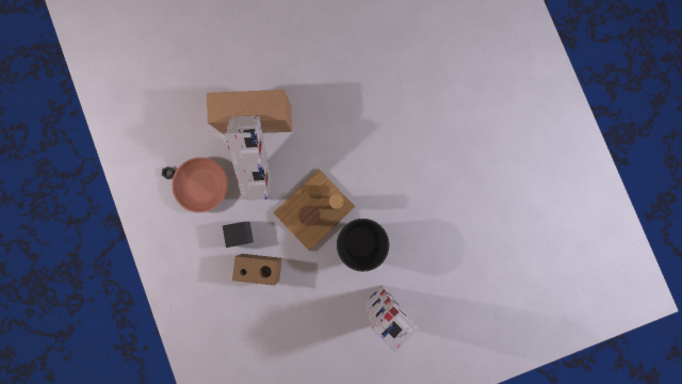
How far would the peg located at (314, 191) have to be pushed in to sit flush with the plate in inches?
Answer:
0.5
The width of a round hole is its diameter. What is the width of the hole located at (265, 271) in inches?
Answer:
0.8
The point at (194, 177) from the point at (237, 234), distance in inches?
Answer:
5.3
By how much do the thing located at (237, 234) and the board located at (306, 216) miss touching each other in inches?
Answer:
1.7
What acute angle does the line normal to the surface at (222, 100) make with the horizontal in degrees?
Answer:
90
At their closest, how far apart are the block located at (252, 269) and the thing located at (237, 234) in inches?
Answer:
0.6
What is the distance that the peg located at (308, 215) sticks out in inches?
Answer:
1.4
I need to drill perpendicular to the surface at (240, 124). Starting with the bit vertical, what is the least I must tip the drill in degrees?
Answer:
45
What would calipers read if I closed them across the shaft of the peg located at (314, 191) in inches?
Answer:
0.9
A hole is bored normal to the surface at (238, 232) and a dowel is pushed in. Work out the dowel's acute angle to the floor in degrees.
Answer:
90
